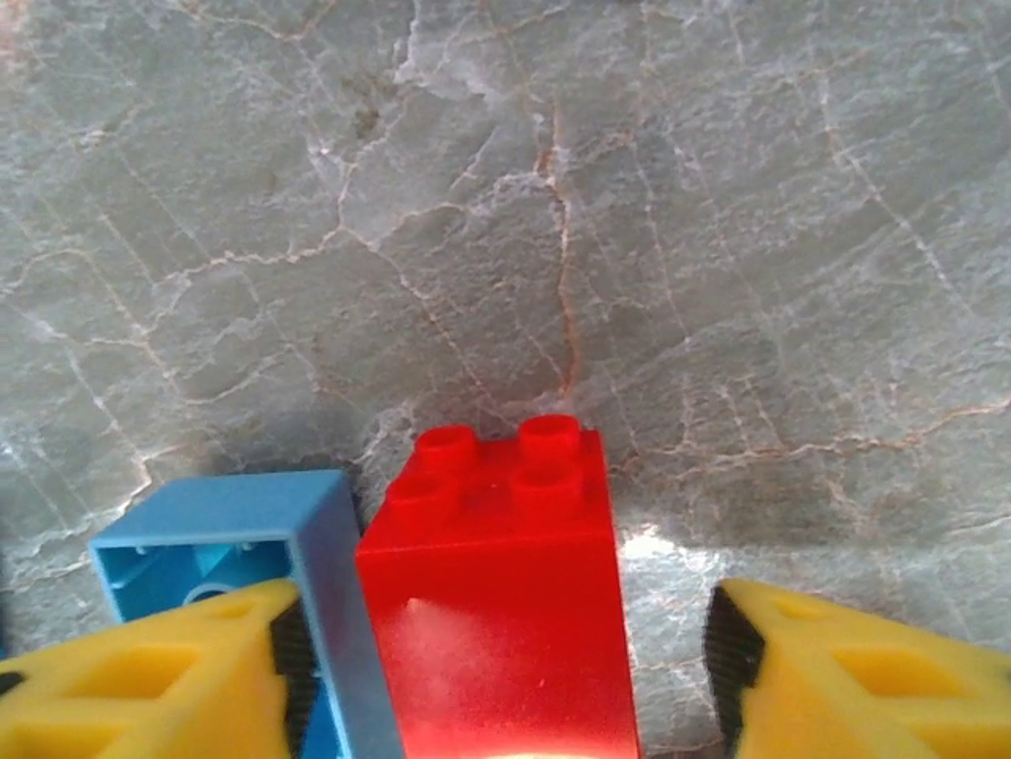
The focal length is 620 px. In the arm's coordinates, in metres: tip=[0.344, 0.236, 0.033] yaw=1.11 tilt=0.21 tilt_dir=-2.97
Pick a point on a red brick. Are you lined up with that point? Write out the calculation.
Red brick: pixel (498, 554)
Going straight down, the gripper lands at: (514, 606)
Error right in the image ≈ 0.000 m
Error up in the image ≈ 0.020 m
Image right, in the arm's axes = (cos(yaw), sin(yaw)) = (cos(1.11), sin(1.11)) = (0.445, 0.896)
Image up, in the arm's axes = (-sin(yaw), cos(yaw)) = (-0.896, 0.445)
Move = error right × image right + error up × image up = 0.000 × (0.445, 0.896) + 0.020 × (-0.896, 0.445) = (-0.018, 0.009) m
New position = tip + move = (0.344, 0.236) + (-0.018, 0.009) = (0.326, 0.245) m
Distance to move = √((-0.018)² + 0.009²) = 0.02012 m
Lined up (within 0.02 m)? 0.02012 ≥ 0.02, so no
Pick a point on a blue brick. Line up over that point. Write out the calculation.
Blue brick: pixel (239, 530)
Going straight down, the gripper lands at: (514, 606)
Error right in the image ≈ -0.038 m
Error up in the image ≈ 0.014 m
Image right, in the arm's axes = (cos(yaw), sin(yaw)) = (cos(1.11), sin(1.11)) = (0.445, 0.896)
Image up, in the arm's axes = (-sin(yaw), cos(yaw)) = (-0.896, 0.445)
Move = error right × image right + error up × image up = -0.038 × (0.445, 0.896) + 0.014 × (-0.896, 0.445) = (-0.029, -0.028) m
New position = tip + move = (0.344, 0.236) + (-0.029, -0.028) = (0.315, 0.208) m
Distance to move = √((-0.029)² + (-0.028)²) = 0.040 m
Already lined up (within 0.02 m)? 0.040 ≥ 0.02, so no
